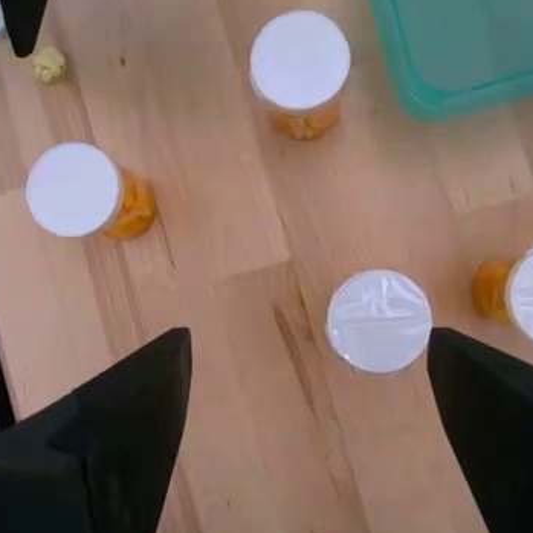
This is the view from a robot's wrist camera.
> How much higher or lower than the tool line is the small yellow crumb at pixel (51, 61), as seen by the wrist camera? [millimetres]
up: 69 millimeters
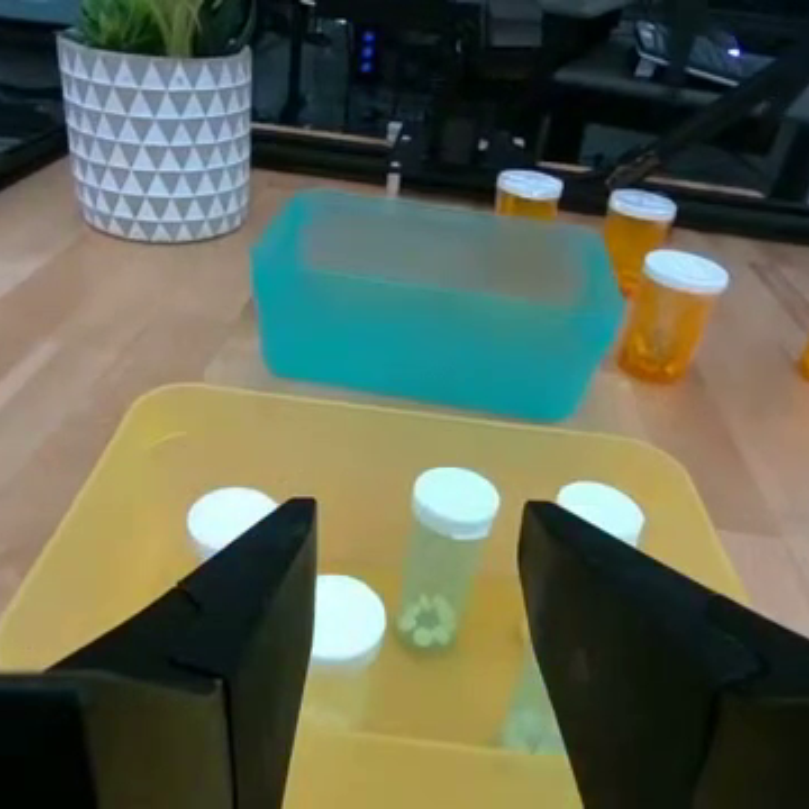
> How much higher or lower than the tool line is the green plant at pixel (165, 135), as seen by the wrist camera? [millimetres]
up: 64 millimeters
